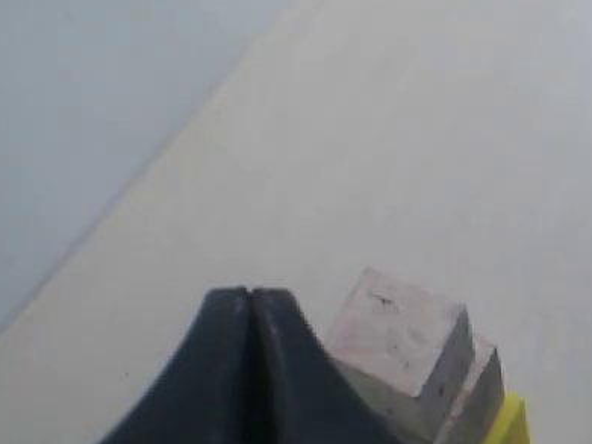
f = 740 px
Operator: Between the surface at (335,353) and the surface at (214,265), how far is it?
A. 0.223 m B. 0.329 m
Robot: B. 0.329 m
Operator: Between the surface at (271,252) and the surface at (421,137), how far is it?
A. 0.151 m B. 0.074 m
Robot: A. 0.151 m
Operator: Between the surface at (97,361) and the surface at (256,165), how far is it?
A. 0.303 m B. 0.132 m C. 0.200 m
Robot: C. 0.200 m
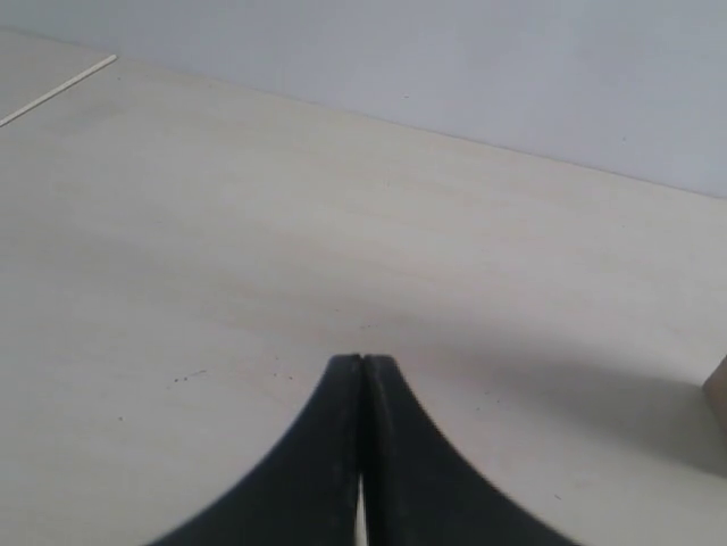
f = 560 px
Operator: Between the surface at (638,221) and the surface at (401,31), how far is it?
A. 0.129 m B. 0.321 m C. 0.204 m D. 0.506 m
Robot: B. 0.321 m
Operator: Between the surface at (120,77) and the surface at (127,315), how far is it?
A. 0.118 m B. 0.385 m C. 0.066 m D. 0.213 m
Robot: B. 0.385 m
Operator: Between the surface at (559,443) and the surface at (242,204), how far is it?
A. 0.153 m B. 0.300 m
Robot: B. 0.300 m
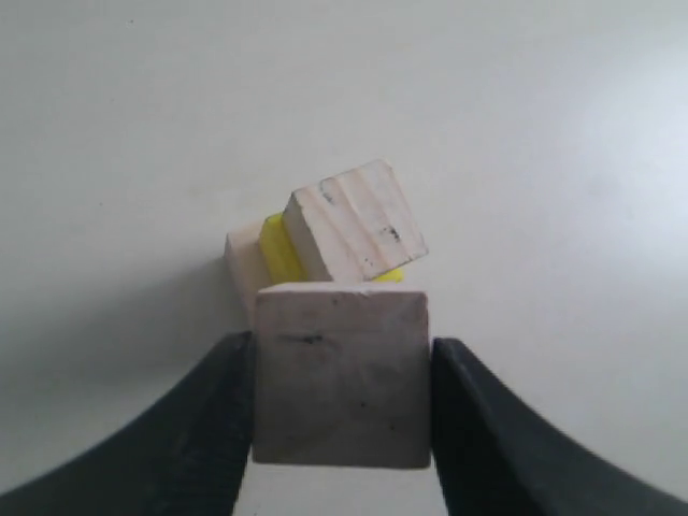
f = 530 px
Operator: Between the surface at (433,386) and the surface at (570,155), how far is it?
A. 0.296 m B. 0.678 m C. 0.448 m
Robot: C. 0.448 m
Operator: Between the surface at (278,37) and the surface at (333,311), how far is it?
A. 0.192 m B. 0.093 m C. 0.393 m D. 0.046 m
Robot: C. 0.393 m
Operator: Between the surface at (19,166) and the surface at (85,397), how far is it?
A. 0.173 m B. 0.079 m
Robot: A. 0.173 m
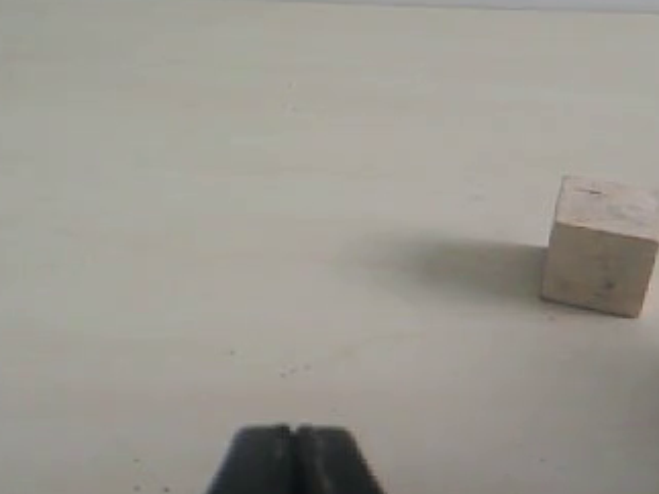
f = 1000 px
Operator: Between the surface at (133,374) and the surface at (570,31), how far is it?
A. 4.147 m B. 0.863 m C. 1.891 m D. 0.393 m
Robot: D. 0.393 m
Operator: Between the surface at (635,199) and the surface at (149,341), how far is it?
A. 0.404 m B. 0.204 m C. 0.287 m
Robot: B. 0.204 m
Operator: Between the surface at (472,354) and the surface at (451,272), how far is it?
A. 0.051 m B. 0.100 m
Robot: A. 0.051 m
